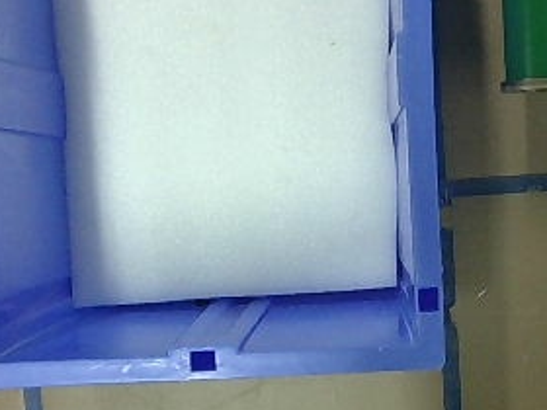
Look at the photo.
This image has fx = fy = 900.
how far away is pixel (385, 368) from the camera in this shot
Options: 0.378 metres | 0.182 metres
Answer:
0.378 metres
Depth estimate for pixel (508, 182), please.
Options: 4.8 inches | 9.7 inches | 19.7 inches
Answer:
19.7 inches
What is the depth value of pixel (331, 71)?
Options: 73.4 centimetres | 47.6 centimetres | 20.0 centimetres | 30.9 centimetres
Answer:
47.6 centimetres
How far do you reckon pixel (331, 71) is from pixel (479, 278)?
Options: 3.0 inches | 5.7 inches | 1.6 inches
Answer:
5.7 inches
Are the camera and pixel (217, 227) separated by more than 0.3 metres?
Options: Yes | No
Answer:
Yes
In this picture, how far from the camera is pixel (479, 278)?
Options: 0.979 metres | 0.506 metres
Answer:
0.506 metres
